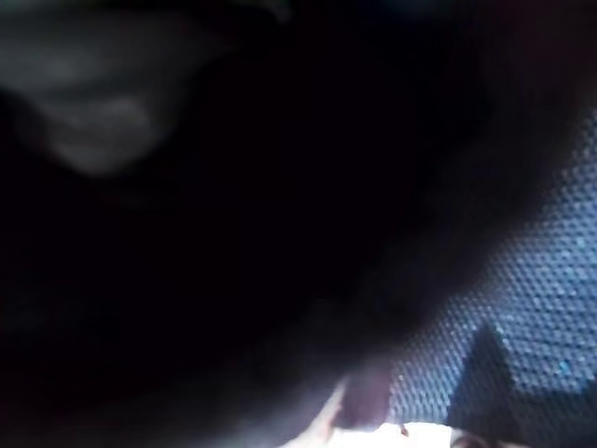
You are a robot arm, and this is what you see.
1. Camera distance of point (145,15)?
A. 0.035 meters
B. 0.072 meters
B
2. Camera distance of point (530,223)?
A. 0.047 meters
B. 0.069 meters
B
3. Camera distance of point (156,42)?
A. 0.159 meters
B. 0.036 meters
C. 0.076 meters
C
4. Camera distance of point (37,91)?
A. 0.073 meters
B. 0.046 meters
A
5. Camera distance of point (95,71)?
A. 0.073 meters
B. 0.044 meters
A
